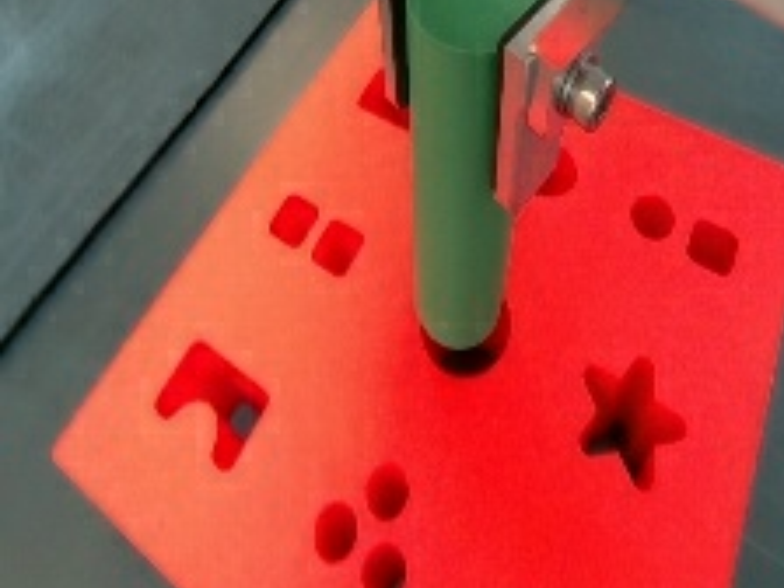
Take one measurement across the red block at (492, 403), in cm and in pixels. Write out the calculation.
Physical span ≈ 23.1 cm
Endpoints: (161, 296), (750, 487)
Span in pixels = √((750 − 161)² + (487 − 296)²) = 619 px
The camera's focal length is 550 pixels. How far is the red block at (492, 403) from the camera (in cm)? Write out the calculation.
Depth = focal length × physical span ÷ span in pixels = 550 × 23.1 ÷ 619 = 20.5 cm
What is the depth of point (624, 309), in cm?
21.1
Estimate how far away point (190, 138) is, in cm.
33.2
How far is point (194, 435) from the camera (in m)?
0.20
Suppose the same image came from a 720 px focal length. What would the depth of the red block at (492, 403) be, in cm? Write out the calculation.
Depth = focal length × physical span ÷ span in pixels = 720 × 23.1 ÷ 619 = 26.9 cm
